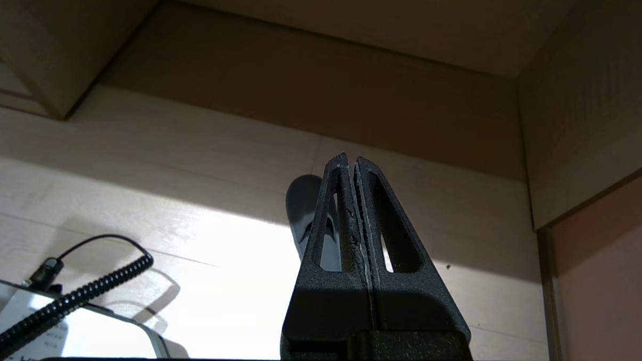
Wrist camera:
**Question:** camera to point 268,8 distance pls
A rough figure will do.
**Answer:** 1042mm.

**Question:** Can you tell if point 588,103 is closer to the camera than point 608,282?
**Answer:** No.

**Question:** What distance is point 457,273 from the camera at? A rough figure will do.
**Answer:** 745mm.

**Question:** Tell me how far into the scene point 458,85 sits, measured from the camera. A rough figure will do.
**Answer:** 1032mm.

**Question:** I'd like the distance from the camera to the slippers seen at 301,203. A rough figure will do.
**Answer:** 753mm.

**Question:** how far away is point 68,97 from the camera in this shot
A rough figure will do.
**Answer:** 826mm.

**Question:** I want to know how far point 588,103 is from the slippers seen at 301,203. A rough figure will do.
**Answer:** 654mm.

